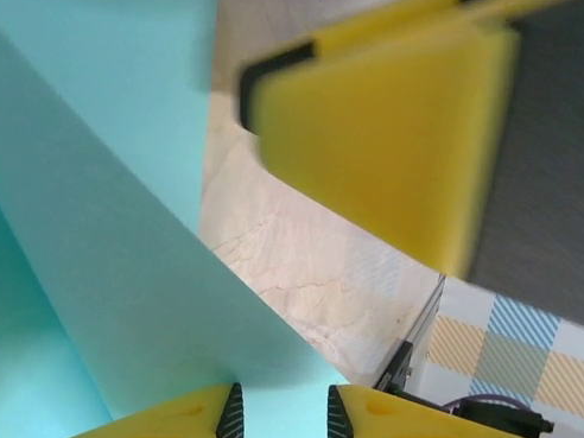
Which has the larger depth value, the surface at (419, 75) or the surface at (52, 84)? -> That would be the surface at (52, 84).
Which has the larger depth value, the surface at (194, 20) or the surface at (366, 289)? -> That would be the surface at (366, 289).
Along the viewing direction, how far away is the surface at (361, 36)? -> 11.4 centimeters from the camera.
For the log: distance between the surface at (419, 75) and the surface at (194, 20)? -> Approximately 7.3 centimeters.
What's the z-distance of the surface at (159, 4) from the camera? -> It's 10.4 centimeters away.
